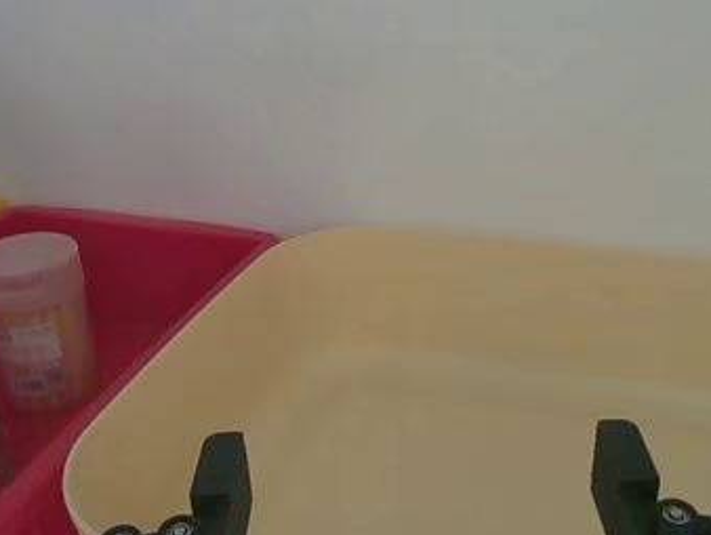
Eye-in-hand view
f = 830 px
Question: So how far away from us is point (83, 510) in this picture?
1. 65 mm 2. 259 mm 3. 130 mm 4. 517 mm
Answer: 2

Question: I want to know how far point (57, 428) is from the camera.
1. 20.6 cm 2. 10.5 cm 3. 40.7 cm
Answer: 3

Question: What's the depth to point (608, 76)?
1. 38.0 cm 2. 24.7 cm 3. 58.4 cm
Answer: 1

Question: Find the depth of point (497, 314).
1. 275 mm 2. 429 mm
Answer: 2

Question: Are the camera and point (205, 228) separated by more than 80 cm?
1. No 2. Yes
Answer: 1

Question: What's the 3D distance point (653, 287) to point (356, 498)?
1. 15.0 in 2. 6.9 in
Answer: 2

